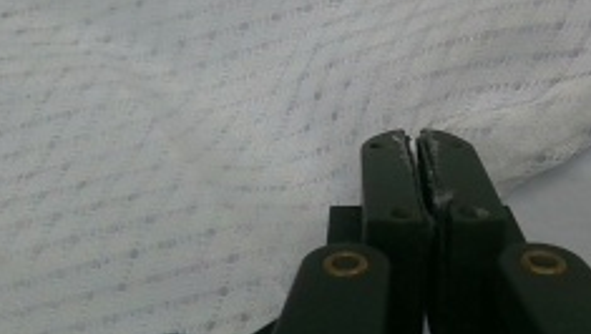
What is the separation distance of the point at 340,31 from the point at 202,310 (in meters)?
0.08

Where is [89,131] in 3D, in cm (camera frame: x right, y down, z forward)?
(-5.3, -0.9, 15.2)

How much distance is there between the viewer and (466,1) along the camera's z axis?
0.13 meters

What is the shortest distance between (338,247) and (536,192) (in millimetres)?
58

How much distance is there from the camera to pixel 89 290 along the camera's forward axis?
0.14 meters

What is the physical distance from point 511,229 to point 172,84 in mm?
103

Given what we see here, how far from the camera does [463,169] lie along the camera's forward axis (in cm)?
8.6

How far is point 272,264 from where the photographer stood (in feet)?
0.37

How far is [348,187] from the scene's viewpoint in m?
0.12

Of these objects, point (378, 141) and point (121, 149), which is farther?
point (121, 149)

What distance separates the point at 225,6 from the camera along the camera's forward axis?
0.15 m

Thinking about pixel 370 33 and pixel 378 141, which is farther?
pixel 370 33

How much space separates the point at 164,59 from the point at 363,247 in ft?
0.33

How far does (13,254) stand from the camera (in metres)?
0.15

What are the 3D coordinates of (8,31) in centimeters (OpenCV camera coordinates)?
(-8.3, -4.0, 17.4)

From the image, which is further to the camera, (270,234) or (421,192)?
(270,234)

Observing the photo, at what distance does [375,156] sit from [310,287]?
34 millimetres

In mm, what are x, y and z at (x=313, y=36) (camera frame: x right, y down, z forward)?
(5, -35, 145)

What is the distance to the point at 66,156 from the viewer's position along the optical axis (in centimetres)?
15.2

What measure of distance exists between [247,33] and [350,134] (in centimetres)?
4.7

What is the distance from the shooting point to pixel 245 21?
0.497ft
